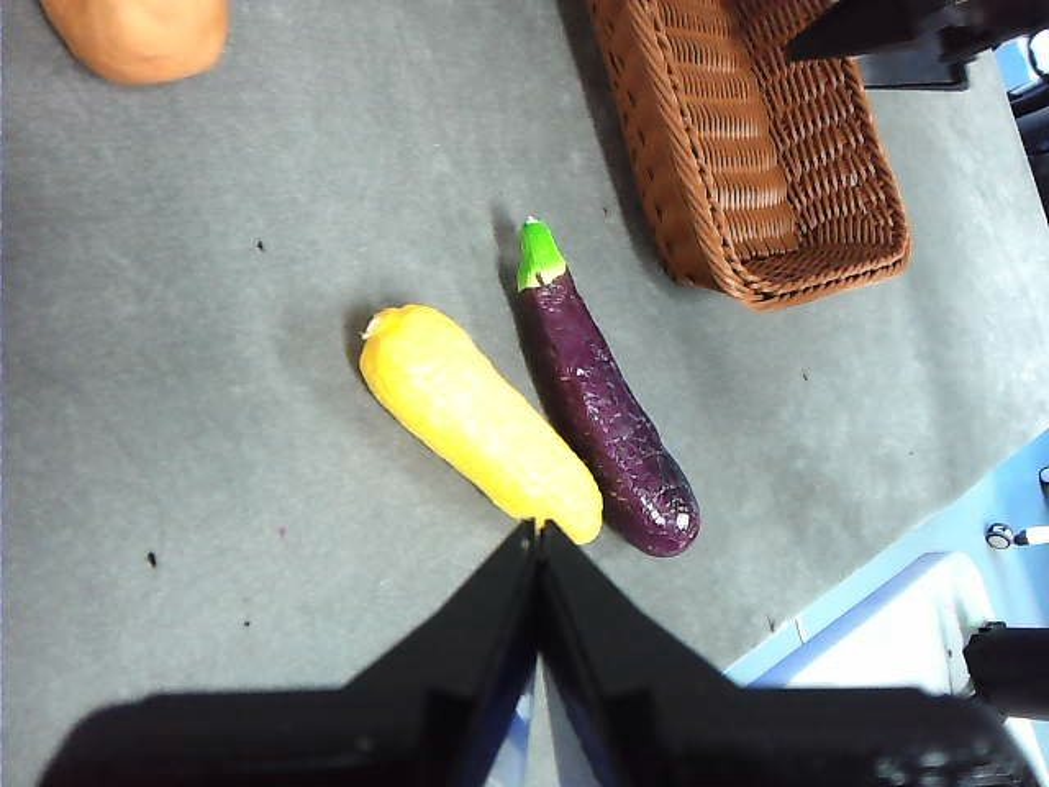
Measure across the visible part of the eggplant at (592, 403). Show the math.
Physical size ≈ 15.3 cm
Opposite edges: (518, 268), (676, 554)
Size in the image = √((676 - 518)² + (554 - 268)²) = 327 px
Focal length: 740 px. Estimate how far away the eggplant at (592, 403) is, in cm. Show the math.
Distance from the camera = focal length · physical size / size in the image = 740 · 15.3 / 327 = 34.6 cm
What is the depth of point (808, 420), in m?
0.48
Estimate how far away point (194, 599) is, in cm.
25.2
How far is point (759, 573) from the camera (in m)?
0.42
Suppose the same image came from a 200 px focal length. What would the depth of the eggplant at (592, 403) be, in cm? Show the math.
Distance from the camera = focal length · physical size / size in the image = 200 · 15.3 / 327 = 9.4 cm
